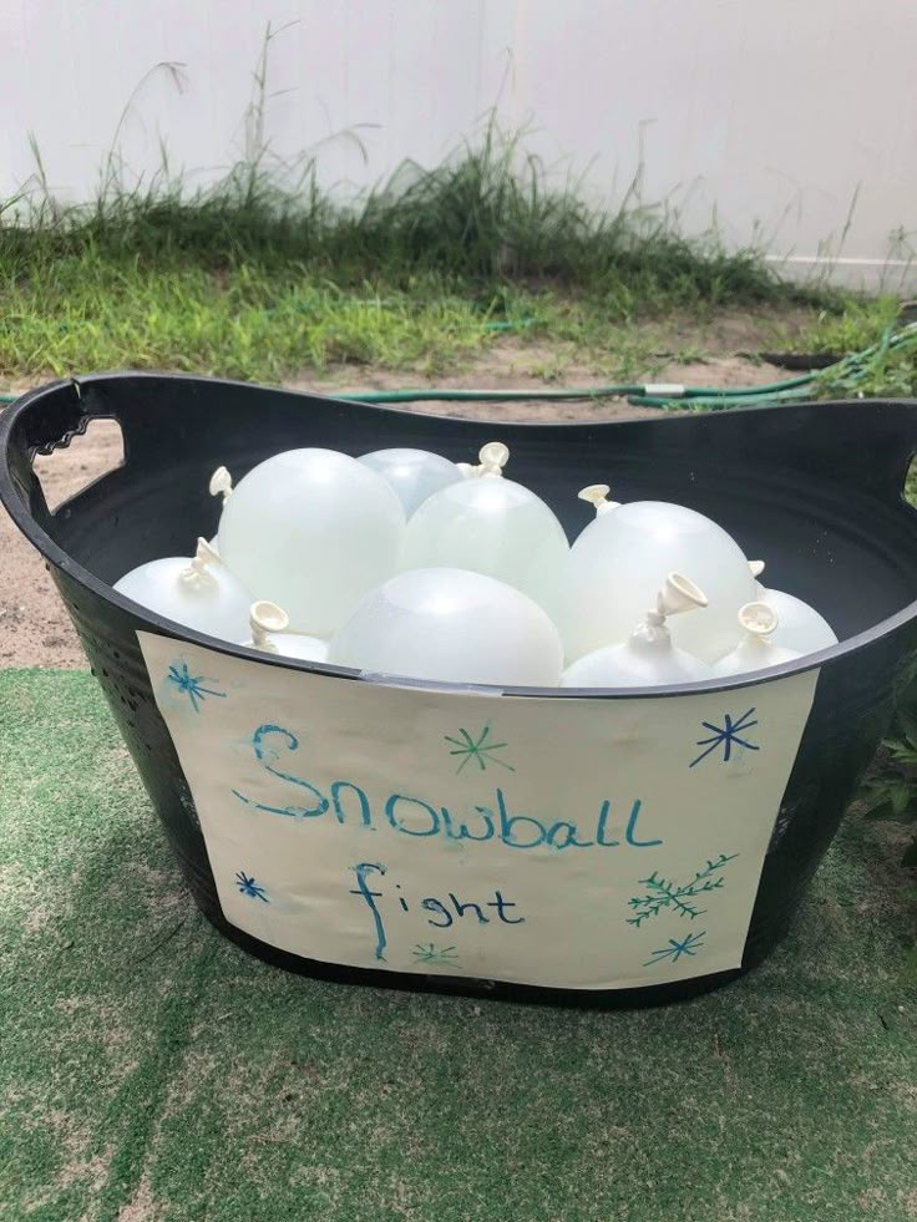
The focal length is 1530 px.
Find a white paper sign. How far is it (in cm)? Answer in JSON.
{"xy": [482, 817], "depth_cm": 94.2}
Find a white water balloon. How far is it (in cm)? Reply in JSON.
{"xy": [451, 630], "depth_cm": 96.3}
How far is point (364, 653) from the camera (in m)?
0.979
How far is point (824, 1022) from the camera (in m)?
1.097
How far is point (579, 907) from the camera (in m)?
0.998
